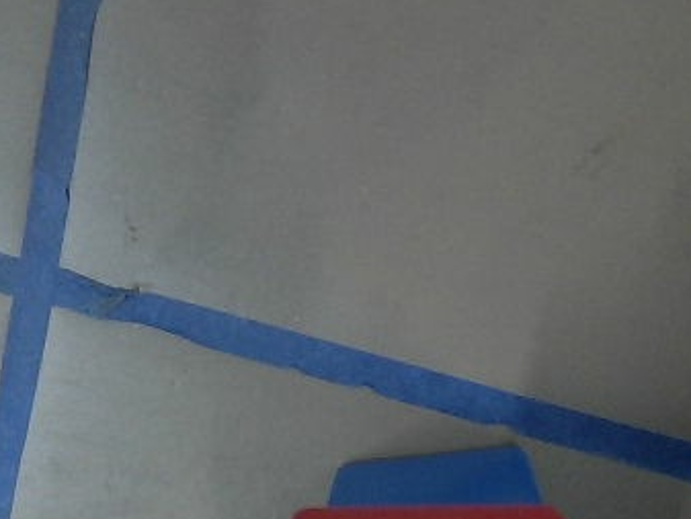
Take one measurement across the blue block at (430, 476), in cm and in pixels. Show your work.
Real size ≈ 4.8 cm
Opposite edges: (334, 479), (533, 474)
Size in the image = √((533 − 334)² + (479 − 474)²) = 199 px
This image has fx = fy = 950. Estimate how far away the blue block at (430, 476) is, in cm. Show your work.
Depth = focal length × real size / size in the image = 950 × 4.8 / 199 = 22.9 cm
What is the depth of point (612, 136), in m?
0.218
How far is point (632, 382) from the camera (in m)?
0.232
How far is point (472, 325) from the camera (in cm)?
23.2
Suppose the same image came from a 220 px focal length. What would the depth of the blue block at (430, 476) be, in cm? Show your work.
Depth = focal length × real size / size in the image = 220 × 4.8 / 199 = 5.3 cm
